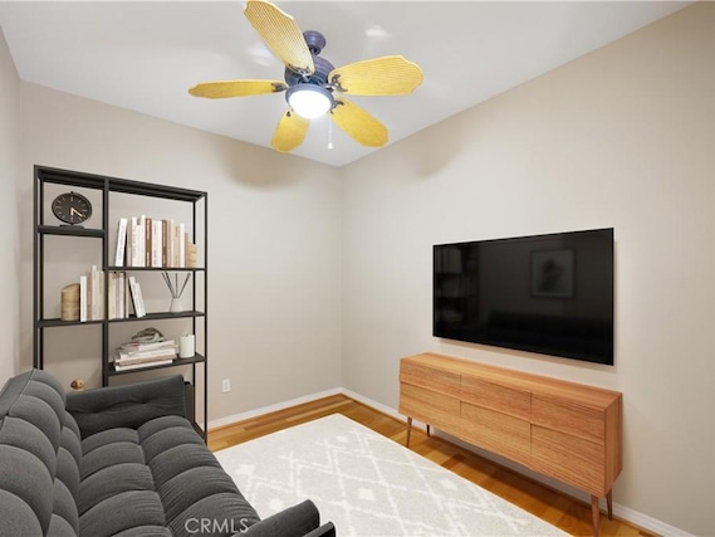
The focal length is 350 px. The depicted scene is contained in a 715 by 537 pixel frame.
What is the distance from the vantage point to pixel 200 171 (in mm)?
3140

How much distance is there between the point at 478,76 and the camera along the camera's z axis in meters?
2.39

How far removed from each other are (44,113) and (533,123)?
342cm

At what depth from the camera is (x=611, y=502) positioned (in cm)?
203

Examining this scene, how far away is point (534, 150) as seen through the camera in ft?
8.04

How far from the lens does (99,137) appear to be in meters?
2.65

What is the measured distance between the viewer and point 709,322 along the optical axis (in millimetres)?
1773

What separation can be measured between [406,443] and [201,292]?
2.19m

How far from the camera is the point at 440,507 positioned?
2.09 m

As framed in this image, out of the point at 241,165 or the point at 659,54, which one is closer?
the point at 659,54

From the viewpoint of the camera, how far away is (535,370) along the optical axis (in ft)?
7.93

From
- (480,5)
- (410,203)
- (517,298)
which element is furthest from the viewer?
(410,203)

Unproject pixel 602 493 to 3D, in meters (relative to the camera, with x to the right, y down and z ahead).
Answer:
(1.23, 1.13, 1.79)

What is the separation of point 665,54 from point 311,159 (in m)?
2.93

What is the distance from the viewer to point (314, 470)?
2.45 m

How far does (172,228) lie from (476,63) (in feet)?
7.86

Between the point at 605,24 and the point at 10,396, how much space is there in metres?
3.41

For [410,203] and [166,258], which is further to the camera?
[410,203]

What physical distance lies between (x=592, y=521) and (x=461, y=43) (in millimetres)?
2797

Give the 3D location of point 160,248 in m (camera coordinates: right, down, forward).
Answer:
(-1.46, -0.15, 2.56)

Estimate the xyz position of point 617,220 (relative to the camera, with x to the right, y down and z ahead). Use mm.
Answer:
(1515, -278, 2078)

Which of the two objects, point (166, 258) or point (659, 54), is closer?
point (659, 54)

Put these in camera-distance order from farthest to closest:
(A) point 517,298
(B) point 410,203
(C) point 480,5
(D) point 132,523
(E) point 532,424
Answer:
(B) point 410,203 → (A) point 517,298 → (E) point 532,424 → (C) point 480,5 → (D) point 132,523
